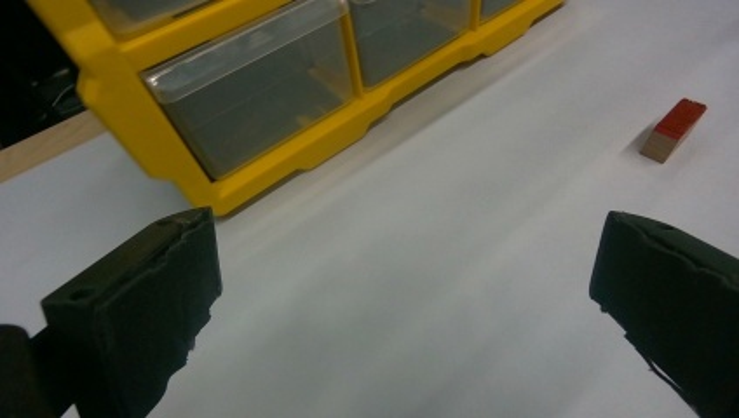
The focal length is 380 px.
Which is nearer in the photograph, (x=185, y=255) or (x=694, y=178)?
(x=185, y=255)

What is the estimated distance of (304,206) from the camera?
25.8 centimetres

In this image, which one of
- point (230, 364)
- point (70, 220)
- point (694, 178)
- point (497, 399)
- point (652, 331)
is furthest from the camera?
point (70, 220)

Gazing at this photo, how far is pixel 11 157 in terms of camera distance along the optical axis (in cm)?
36.0

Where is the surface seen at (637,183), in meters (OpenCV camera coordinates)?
(0.165, -0.016, 0.232)

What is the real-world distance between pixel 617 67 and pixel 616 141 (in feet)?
0.294

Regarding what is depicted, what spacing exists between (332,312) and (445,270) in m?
0.068

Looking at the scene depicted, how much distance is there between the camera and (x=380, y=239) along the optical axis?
0.766 feet

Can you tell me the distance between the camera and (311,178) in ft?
0.894

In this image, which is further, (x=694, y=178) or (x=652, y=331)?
(x=694, y=178)

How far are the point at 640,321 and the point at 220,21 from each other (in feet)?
0.661

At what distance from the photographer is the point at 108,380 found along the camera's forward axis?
57 millimetres

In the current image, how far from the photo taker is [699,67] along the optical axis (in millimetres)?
289

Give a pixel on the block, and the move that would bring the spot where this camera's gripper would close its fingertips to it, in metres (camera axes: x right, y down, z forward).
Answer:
(673,131), offset (0.171, -0.054, 0.109)

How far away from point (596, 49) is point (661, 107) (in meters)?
0.082

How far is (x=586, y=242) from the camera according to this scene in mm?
213

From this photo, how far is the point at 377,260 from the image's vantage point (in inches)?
8.85

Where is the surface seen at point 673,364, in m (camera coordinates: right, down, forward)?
(0.055, 0.028, 0.068)
